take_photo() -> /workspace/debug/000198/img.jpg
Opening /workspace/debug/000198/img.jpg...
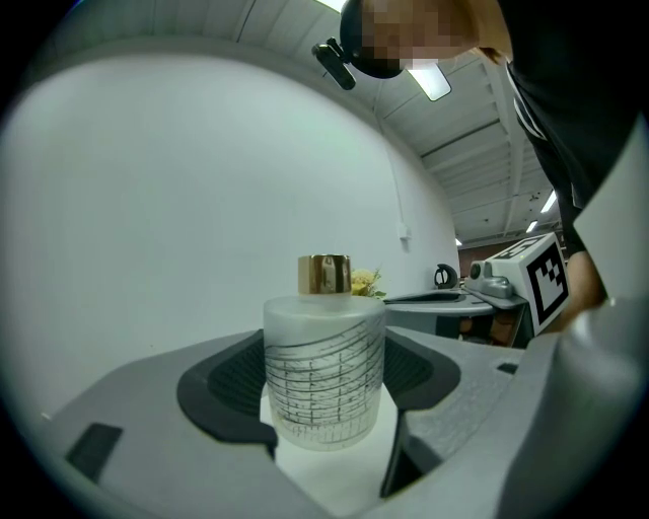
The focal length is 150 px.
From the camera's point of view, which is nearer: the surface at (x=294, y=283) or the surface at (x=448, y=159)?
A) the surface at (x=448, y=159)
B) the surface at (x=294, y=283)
B
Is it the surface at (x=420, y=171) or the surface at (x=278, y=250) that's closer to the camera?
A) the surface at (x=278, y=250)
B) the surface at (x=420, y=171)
A
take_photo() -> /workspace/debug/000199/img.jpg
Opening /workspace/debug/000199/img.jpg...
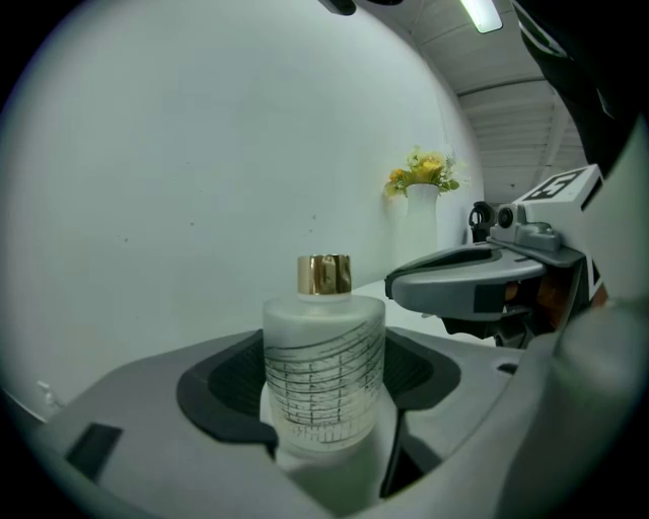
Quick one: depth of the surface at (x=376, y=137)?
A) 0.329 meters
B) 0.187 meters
A
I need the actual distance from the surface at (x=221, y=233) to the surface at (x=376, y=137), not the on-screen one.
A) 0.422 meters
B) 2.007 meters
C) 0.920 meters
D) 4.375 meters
A
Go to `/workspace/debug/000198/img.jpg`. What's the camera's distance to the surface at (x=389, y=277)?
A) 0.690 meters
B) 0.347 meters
A
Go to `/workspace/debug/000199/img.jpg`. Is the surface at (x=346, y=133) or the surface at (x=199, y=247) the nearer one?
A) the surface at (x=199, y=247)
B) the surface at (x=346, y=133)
A
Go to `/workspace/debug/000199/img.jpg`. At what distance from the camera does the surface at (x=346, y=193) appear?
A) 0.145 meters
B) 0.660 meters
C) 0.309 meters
C
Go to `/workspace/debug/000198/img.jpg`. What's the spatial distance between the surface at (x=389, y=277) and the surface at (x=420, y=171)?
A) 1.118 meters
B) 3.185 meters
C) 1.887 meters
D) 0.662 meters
A
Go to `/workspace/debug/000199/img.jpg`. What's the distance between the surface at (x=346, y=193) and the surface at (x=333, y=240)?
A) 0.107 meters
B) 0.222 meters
A
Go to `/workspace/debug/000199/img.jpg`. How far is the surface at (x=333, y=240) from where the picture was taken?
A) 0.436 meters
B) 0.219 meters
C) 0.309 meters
C
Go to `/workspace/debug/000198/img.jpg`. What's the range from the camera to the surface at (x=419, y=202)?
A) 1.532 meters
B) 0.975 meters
B
